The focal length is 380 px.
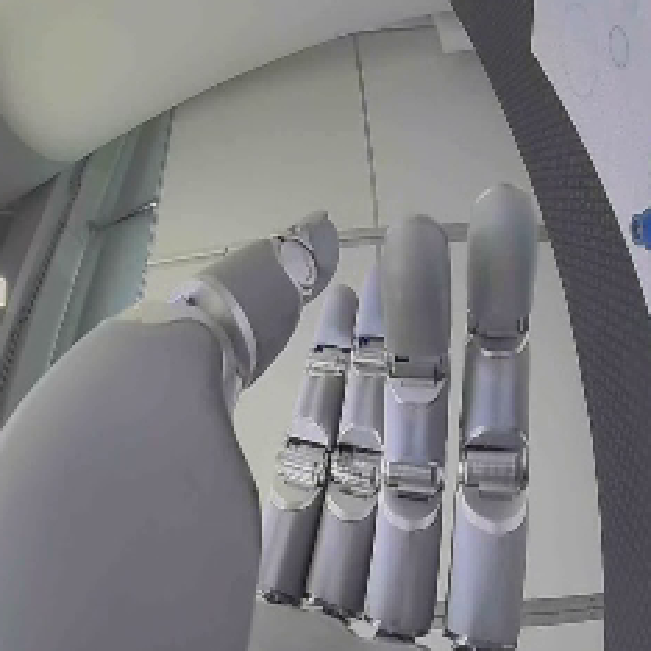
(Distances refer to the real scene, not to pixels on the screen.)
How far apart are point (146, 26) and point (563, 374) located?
150.6 cm

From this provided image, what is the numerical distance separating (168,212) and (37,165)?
2.317 ft

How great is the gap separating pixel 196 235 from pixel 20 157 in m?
0.918

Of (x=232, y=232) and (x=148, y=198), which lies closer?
(x=232, y=232)

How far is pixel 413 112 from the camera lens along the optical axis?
1346 mm

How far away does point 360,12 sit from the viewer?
115.4 cm

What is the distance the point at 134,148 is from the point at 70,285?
82.9 centimetres

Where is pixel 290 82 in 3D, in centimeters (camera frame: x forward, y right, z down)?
(154.7, -11.6, -84.8)

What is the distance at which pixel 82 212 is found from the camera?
6.287 ft

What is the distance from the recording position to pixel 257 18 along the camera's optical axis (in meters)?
1.114

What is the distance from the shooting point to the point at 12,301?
1.439 metres

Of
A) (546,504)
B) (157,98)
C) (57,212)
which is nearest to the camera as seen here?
(546,504)

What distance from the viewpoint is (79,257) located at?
188.2 centimetres

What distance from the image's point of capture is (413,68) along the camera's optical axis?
1434 millimetres

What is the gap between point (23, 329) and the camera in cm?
149.9

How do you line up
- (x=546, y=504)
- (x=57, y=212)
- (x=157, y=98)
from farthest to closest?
(x=57, y=212) > (x=157, y=98) > (x=546, y=504)

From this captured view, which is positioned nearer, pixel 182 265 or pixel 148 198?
pixel 182 265

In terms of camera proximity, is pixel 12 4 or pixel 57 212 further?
pixel 57 212

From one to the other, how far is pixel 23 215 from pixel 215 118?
1279 millimetres

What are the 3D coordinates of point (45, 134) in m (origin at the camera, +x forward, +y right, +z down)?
(1.231, -1.115, -0.690)

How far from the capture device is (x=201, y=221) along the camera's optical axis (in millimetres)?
1374

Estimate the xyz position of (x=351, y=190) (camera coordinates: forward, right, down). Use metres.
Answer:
(1.271, 0.096, -0.362)

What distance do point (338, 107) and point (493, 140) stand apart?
1.914 feet
